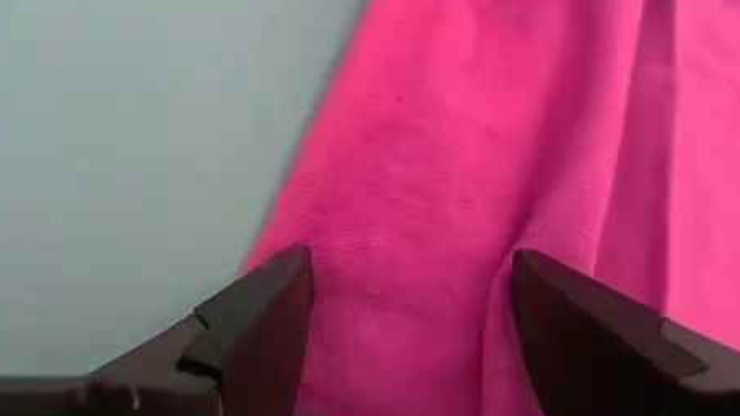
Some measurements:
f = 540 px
<question>What depth does the camera see the surface at x=99, y=32 at? (in centimetres)</question>
<answer>13.8</answer>
<question>What depth does the camera see the surface at x=646, y=293 at? (in centimetres)</question>
<answer>15.3</answer>
<question>What depth does the camera see the surface at x=555, y=352 at? (in centimetres)</question>
<answer>8.8</answer>
<question>What depth does the camera see the surface at x=260, y=367 at? (in centimetres)</question>
<answer>7.4</answer>
<question>What depth does the camera see the surface at x=529, y=283 at? (in centimetres)</question>
<answer>9.6</answer>
<question>What depth does the camera see the surface at x=152, y=15 at? (in centimetres)</question>
<answer>14.4</answer>
